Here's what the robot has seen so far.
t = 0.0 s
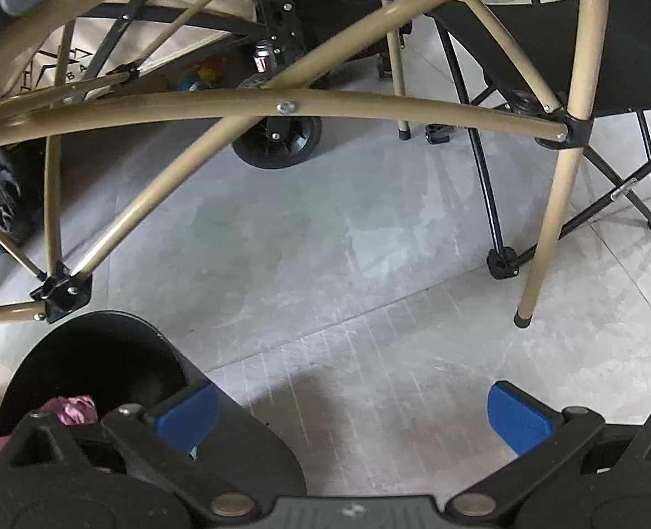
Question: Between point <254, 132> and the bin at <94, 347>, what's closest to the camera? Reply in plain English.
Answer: Of the bin at <94, 347> and point <254, 132>, the one nearer the lens is the bin at <94, 347>.

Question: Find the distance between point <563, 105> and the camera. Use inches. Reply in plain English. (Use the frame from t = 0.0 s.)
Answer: The camera's distance to point <563, 105> comes out to 10.1 inches.

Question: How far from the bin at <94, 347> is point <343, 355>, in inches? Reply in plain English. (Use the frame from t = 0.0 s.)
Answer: Measured in 3D, the distance from point <343, 355> to the bin at <94, 347> is 12.2 inches.

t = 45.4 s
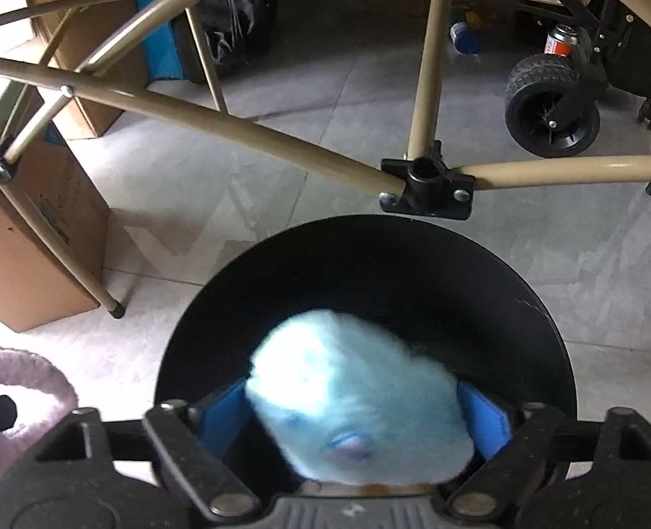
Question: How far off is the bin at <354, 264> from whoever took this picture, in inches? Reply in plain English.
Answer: The camera is separated from the bin at <354, 264> by 10.6 inches.

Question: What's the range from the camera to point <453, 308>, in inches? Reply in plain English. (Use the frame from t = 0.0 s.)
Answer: The camera is separated from point <453, 308> by 20.7 inches.

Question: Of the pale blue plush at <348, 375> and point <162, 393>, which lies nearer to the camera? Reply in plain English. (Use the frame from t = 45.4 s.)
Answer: When the pale blue plush at <348, 375> and point <162, 393> are compared by distance to the camera, the closer is the pale blue plush at <348, 375>.

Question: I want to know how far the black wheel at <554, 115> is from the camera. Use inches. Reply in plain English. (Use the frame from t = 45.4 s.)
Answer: From the lens, the black wheel at <554, 115> is about 21.7 inches away.

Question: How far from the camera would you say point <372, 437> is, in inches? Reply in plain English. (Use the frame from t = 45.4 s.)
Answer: From the lens, point <372, 437> is about 4.1 inches away.

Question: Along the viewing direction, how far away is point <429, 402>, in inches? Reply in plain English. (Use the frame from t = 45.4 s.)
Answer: The z-distance from the camera to point <429, 402> is 4.4 inches.

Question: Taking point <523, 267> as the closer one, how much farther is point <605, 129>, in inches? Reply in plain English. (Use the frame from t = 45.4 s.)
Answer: Seen from the camera, point <605, 129> lies further off than point <523, 267> by about 5.9 inches.

